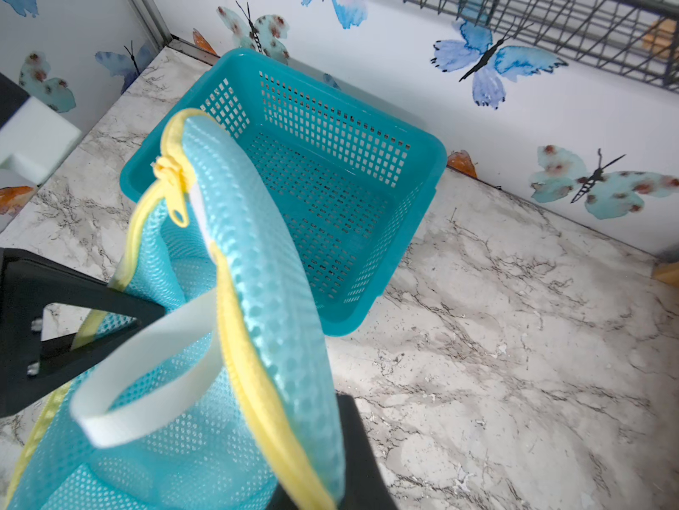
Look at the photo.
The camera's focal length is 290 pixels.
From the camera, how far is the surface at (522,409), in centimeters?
37.0 centimeters from the camera.
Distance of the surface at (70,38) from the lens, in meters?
0.461 meters.
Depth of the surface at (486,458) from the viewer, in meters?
0.354 meters, roughly.
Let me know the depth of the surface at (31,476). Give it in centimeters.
Its depth is about 11.3 centimeters.
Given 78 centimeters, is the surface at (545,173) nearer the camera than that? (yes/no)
yes
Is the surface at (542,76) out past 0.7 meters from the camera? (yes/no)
no
